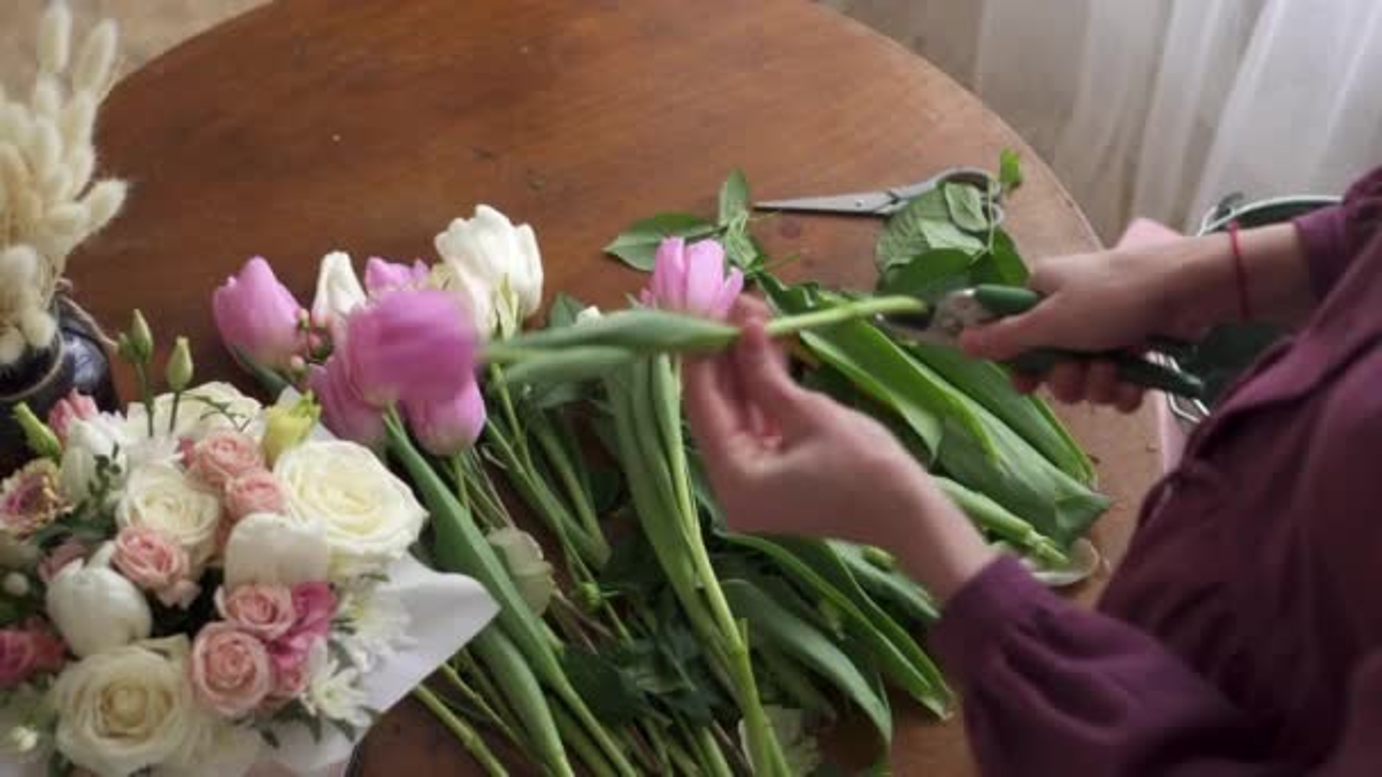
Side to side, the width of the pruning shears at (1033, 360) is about 4 cm.
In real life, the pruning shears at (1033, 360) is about 19 cm long.
